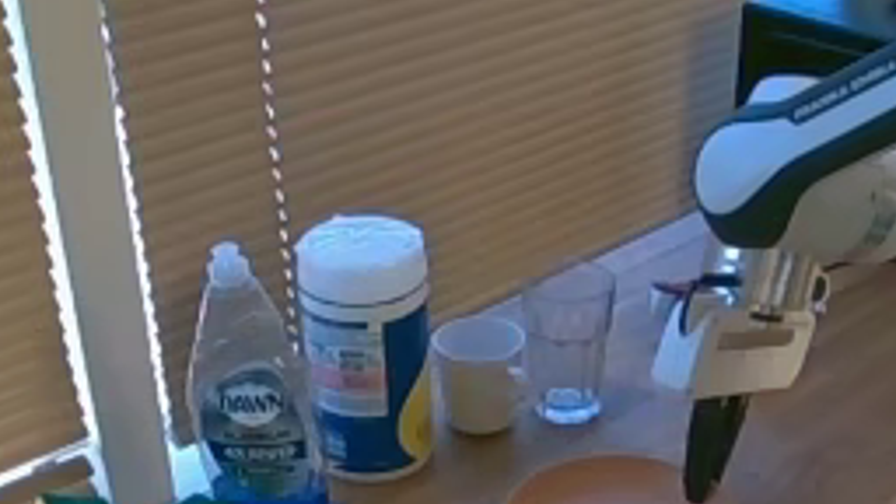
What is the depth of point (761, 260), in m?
1.085
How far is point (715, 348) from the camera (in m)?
1.080
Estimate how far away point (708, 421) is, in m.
1.137
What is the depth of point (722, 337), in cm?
108.9
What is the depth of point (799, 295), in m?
1.107
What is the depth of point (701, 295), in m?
1.067
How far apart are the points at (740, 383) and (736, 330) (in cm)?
4.9
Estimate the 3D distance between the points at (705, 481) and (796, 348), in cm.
14.5
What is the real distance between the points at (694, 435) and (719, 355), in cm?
9.0
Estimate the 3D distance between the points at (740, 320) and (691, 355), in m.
0.064
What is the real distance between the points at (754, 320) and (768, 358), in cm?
6.1
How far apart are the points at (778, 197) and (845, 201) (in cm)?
6.2
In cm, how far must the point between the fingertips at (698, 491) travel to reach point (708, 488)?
1.5
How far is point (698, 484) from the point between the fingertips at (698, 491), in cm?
1.8
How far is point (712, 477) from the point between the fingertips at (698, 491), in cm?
2.1
